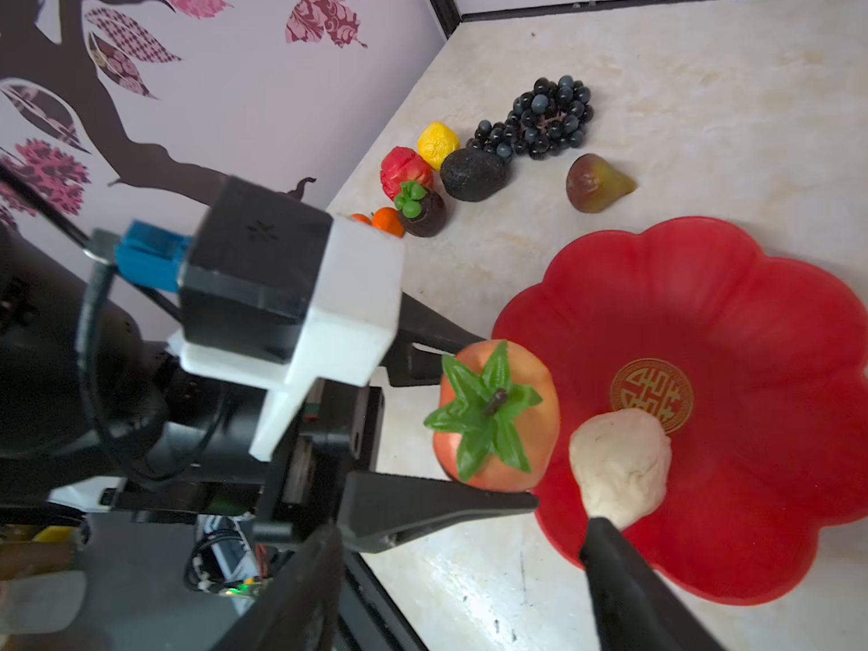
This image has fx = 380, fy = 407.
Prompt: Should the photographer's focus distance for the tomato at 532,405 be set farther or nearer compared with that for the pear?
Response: Nearer.

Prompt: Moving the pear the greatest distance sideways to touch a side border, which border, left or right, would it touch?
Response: Left.

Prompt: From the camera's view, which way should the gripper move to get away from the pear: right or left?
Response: Left.

